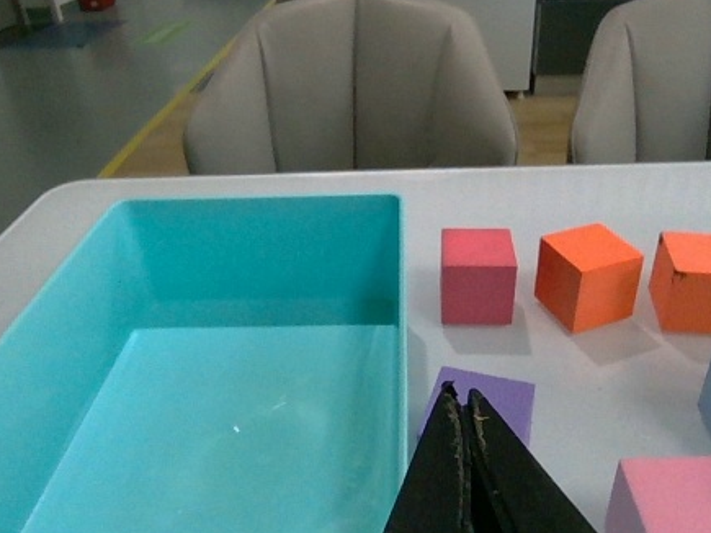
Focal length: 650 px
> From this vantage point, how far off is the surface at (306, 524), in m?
0.384 metres
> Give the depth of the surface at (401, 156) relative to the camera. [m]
0.979 metres
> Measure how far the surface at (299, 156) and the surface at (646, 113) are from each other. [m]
0.516 metres
